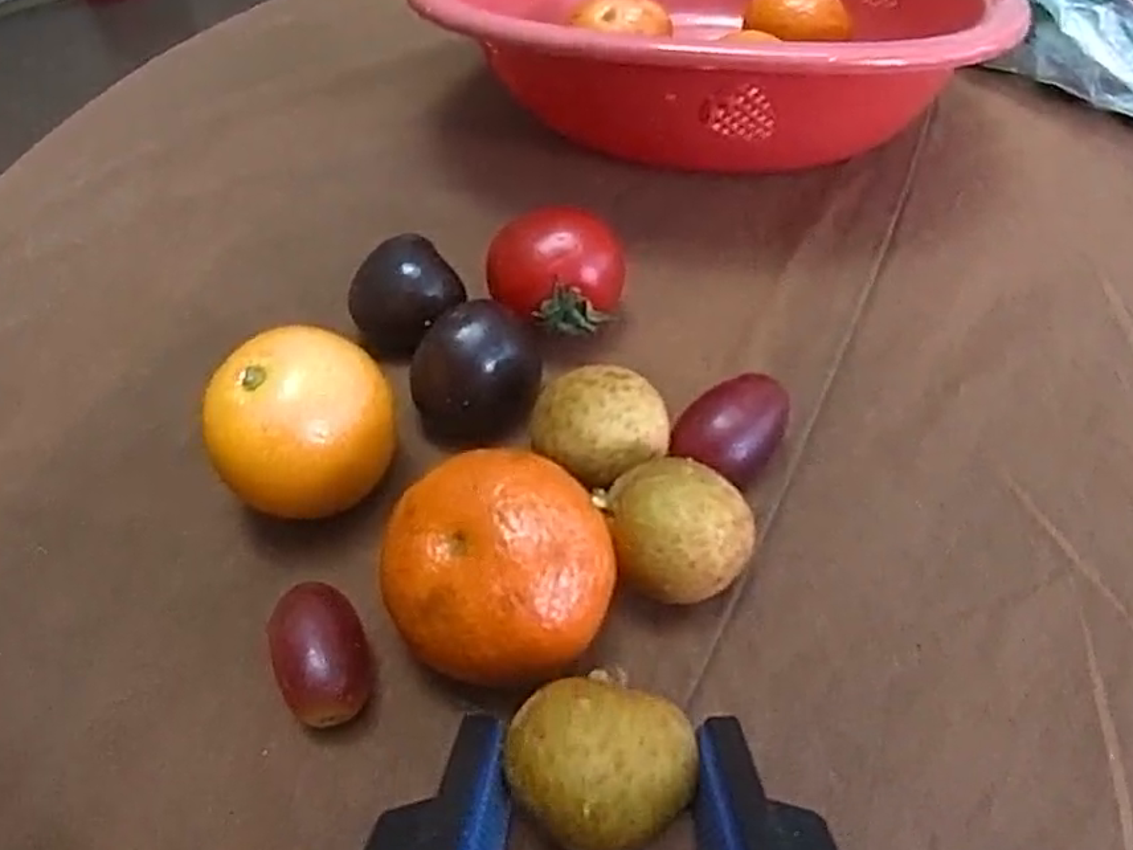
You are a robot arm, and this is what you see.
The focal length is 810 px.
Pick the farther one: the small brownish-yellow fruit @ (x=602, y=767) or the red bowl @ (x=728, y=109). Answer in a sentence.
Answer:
Between the small brownish-yellow fruit @ (x=602, y=767) and the red bowl @ (x=728, y=109), the greater distance from the camera belongs to the red bowl.
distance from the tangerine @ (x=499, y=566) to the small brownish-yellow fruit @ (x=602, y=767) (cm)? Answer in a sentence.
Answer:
The straight-line distance between the tangerine @ (x=499, y=566) and the small brownish-yellow fruit @ (x=602, y=767) is 3.3 cm.
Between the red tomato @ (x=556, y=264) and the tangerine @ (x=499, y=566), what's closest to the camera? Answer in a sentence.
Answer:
Of the red tomato @ (x=556, y=264) and the tangerine @ (x=499, y=566), the camera is closer to the tangerine.
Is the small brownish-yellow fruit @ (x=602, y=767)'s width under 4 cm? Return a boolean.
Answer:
true
